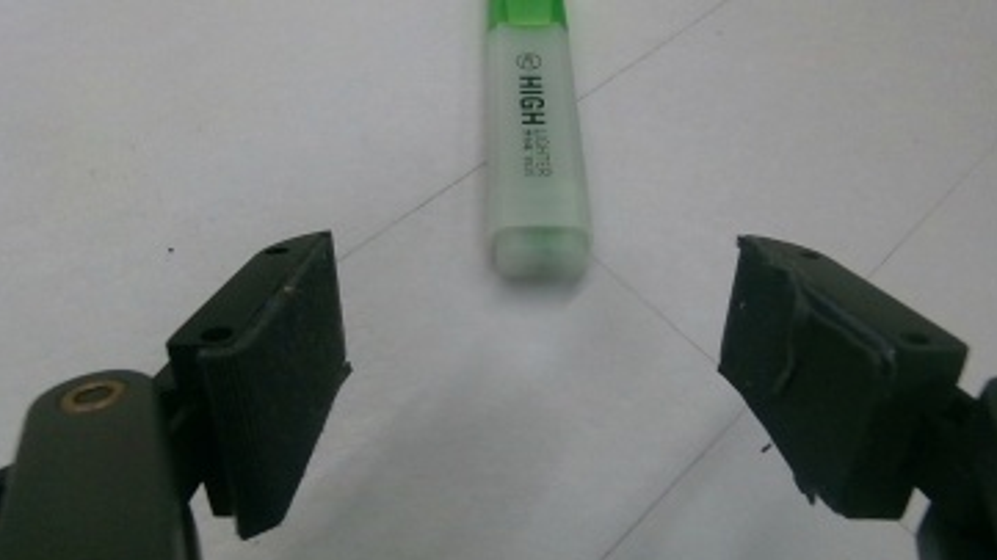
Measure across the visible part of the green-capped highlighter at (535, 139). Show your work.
Physical size ≈ 2.4 cm
Edges: (487, 139), (578, 139)
Size in the image = 578 - 487 = 91 px
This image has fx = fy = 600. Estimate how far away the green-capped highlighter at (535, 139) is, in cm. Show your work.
Distance = focal length · physical size / size in the image = 600 · 2.4 / 91 = 15.8 cm
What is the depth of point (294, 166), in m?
0.17
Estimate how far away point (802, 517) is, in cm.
12.5
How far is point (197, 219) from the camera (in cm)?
15.7
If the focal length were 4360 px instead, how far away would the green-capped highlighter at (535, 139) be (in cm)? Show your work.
Distance = focal length · physical size / size in the image = 4360 · 2.4 / 91 = 115.0 cm
